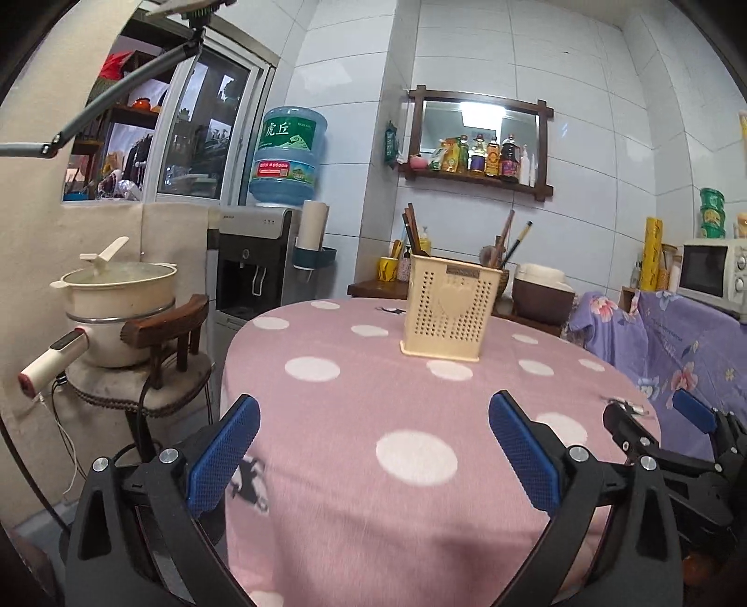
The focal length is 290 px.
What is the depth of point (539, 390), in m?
0.36
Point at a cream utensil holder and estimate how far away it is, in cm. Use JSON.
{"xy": [449, 296], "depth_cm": 42.2}
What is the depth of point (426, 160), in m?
1.24
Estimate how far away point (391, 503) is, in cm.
16.6
